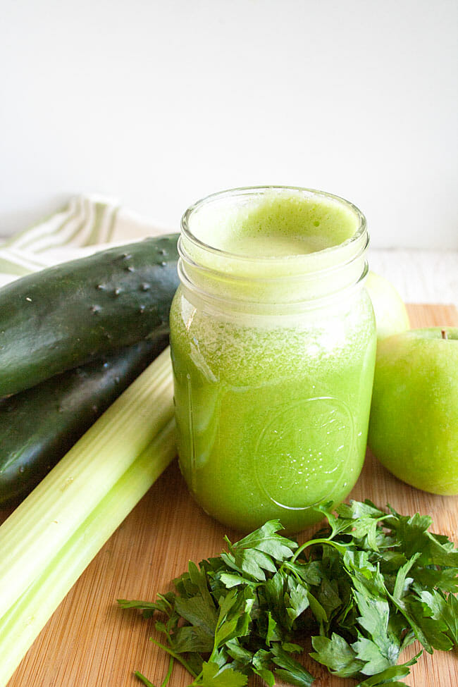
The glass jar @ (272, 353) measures 8 cm across.
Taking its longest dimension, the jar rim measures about 7 cm.
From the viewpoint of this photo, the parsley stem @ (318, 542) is 36 cm away.
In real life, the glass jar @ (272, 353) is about 13 cm long.
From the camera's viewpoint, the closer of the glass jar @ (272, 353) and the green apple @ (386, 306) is the glass jar.
